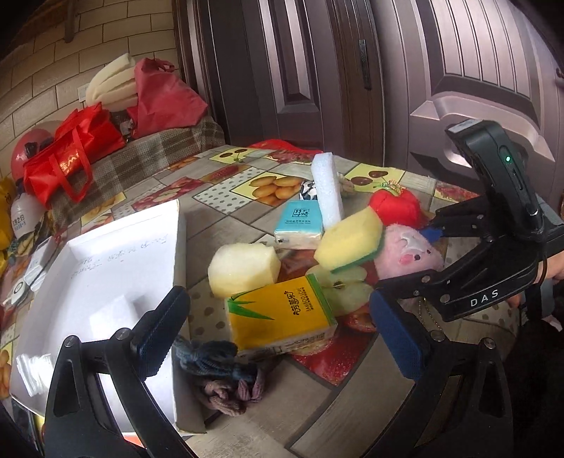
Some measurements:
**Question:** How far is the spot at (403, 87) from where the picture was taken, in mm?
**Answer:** 451 mm

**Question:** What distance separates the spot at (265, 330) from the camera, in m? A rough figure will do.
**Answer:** 0.13 m

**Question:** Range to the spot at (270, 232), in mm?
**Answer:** 274 mm

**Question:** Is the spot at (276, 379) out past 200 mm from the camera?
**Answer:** no

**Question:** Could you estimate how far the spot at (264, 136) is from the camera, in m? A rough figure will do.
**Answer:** 0.95 m

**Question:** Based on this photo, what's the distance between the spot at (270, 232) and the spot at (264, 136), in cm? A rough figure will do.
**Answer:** 81 cm

